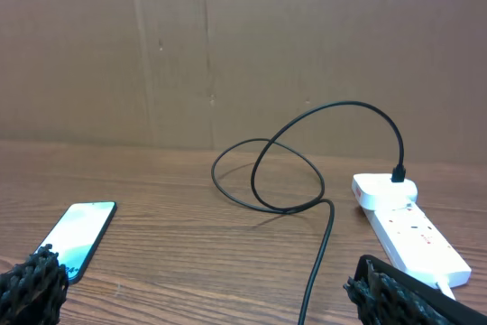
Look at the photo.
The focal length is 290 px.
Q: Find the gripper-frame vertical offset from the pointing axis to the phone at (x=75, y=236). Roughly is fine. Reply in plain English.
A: In the gripper's own frame, the vertical correction needed to align with the phone at (x=75, y=236) is 18cm down.
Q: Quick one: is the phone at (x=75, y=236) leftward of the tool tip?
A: yes
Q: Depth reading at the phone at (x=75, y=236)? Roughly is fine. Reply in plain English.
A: Along the camera's viewing axis, the phone at (x=75, y=236) is 39cm out.
